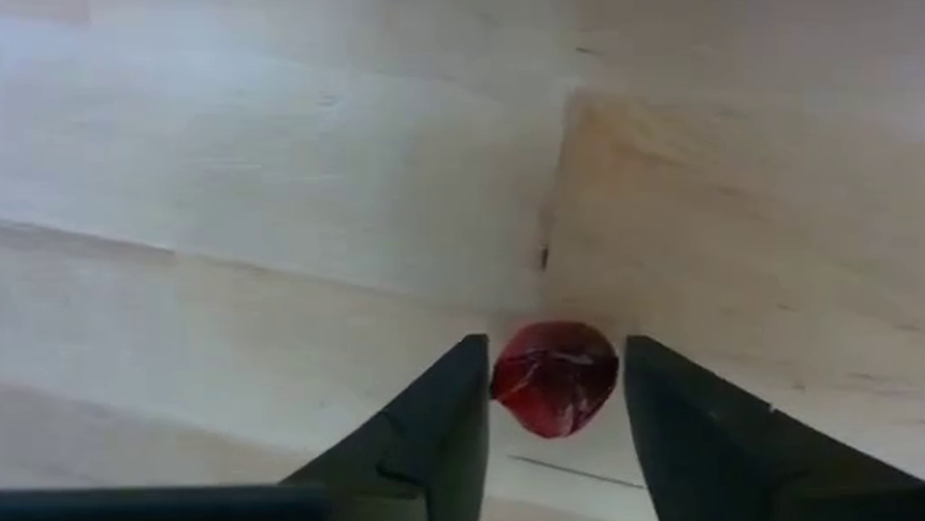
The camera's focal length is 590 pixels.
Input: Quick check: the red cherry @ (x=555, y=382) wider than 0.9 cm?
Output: yes
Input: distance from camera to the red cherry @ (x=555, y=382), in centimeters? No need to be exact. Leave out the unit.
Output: 10
